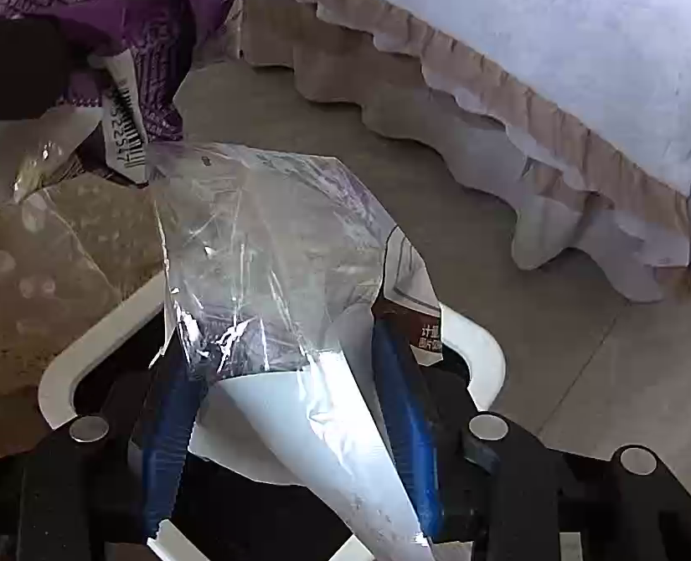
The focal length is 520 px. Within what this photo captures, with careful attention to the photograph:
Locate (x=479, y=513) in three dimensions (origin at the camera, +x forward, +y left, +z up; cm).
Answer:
(7.0, -2.0, -3.5)

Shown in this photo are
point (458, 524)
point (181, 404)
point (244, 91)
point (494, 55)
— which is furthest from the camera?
point (244, 91)

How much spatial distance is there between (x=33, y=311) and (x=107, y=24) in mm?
261

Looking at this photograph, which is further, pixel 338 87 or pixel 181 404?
pixel 338 87

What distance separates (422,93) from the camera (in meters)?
0.648

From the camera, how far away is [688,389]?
534 millimetres

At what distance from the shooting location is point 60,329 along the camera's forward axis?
29.9cm

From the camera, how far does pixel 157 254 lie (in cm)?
60.6

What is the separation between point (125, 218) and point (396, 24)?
393mm

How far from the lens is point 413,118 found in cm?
70.3

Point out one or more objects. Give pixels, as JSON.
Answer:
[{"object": "clear plastic bag", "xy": [282, 278]}]

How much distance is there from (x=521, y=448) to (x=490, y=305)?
553 mm

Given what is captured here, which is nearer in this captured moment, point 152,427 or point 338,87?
point 152,427

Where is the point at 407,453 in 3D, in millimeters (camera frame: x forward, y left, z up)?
(84, -11, -29)

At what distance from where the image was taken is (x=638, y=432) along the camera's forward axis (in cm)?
50.9

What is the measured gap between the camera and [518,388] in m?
0.547

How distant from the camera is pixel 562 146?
0.457 m

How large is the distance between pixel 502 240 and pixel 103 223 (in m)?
0.494
